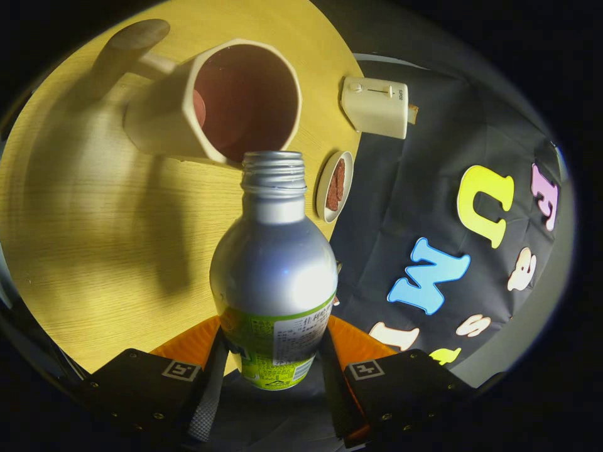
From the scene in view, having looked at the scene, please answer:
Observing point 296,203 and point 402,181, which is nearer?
point 296,203

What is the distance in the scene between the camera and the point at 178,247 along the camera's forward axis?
9.10 inches

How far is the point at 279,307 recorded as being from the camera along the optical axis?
76mm

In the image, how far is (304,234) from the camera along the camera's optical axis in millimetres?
86

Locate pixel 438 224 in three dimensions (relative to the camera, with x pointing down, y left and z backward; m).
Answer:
(-0.014, -0.543, -0.680)

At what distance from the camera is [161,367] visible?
0.054 metres

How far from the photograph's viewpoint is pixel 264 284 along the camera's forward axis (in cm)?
7.5

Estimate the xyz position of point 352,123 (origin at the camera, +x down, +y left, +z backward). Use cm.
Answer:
(-36.1, -16.6, -55.3)

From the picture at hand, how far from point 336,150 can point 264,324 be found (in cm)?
53.1

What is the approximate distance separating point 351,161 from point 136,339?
698 mm

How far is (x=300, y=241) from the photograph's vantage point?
84mm

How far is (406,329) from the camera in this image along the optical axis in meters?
0.744

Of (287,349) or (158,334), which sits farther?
(158,334)

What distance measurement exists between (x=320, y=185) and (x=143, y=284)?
426 mm

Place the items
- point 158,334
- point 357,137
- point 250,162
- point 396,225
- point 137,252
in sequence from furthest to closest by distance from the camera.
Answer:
point 396,225 → point 357,137 → point 158,334 → point 137,252 → point 250,162

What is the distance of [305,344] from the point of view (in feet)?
0.307

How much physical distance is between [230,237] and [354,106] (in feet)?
1.689

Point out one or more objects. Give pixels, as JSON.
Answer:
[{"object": "cream cup", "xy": [212, 103]}, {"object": "pale wood counter", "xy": [76, 251]}]
